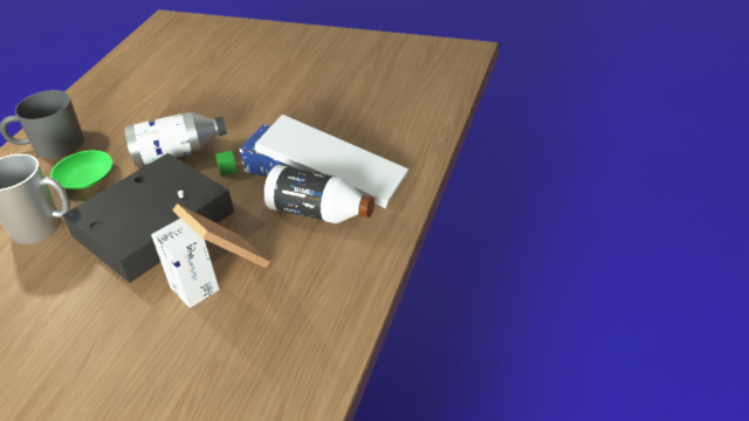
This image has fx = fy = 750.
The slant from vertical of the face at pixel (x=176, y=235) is 90°.
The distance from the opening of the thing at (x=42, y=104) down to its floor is 0.074 metres.
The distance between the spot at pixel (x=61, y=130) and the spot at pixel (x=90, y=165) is 0.076 metres.
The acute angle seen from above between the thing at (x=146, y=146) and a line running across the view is 17°.
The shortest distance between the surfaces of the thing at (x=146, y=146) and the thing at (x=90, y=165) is 0.033 metres.
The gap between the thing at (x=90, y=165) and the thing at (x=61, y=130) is 0.035 metres.
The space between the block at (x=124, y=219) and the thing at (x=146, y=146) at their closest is 0.022 metres.
